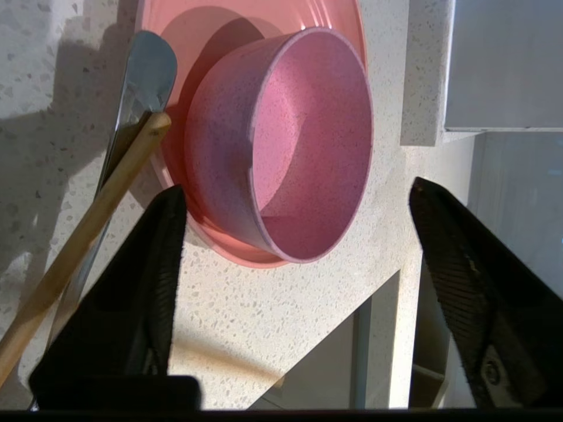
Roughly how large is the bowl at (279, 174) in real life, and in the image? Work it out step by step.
True size ≈ 9.2 cm
Edges: (279, 36), (279, 257)
Size in pixels = 257 - 36 = 221 px
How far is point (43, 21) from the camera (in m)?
0.14
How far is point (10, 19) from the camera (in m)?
0.13
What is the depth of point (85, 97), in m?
0.15
